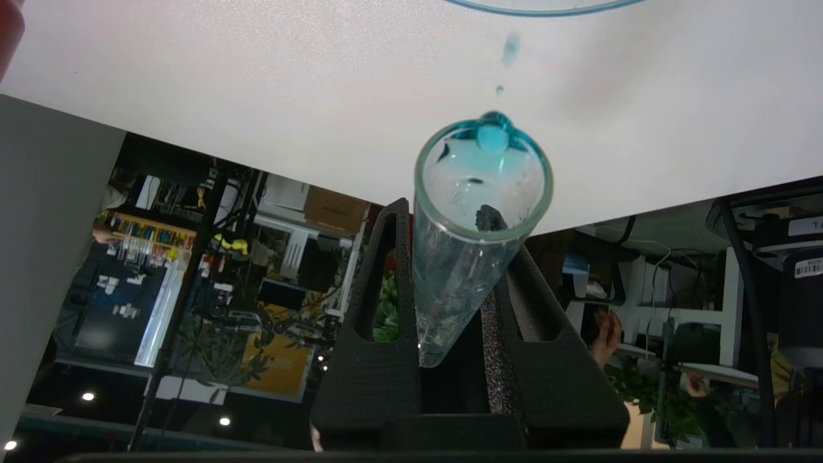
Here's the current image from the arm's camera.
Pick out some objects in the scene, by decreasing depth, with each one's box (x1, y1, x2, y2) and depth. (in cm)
1. green potted plant: [179, 317, 270, 403], 285.2 cm
2. cardboard box: [305, 186, 368, 236], 251.7 cm

